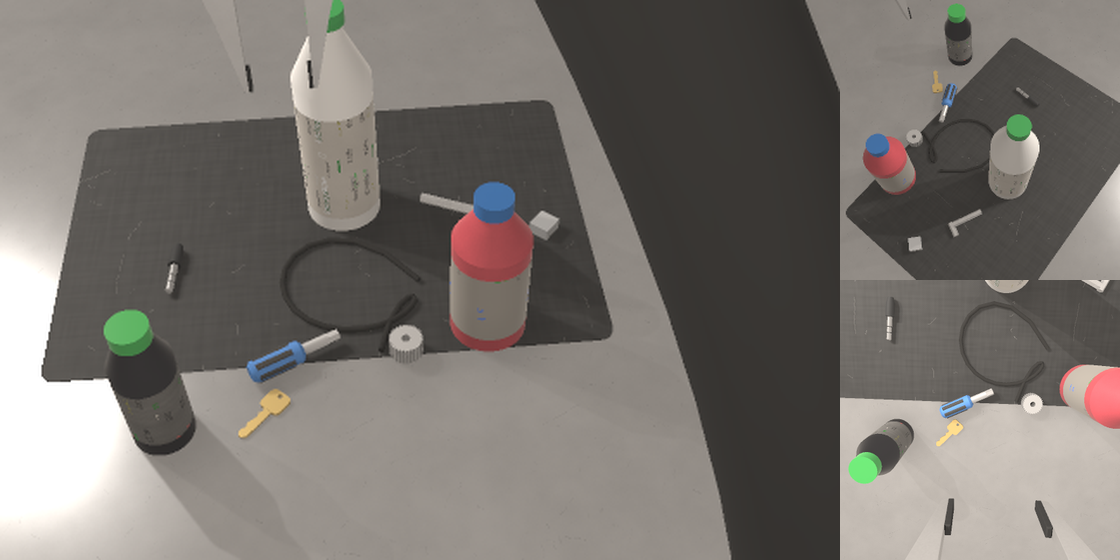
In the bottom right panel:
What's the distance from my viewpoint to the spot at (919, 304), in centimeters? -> 34.3
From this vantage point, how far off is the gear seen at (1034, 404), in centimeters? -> 36.2
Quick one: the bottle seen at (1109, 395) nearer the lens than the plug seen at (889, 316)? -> Yes.
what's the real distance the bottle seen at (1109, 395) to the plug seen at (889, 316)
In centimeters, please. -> 27.7
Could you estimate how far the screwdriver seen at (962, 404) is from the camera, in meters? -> 0.356
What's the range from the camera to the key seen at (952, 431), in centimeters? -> 38.3
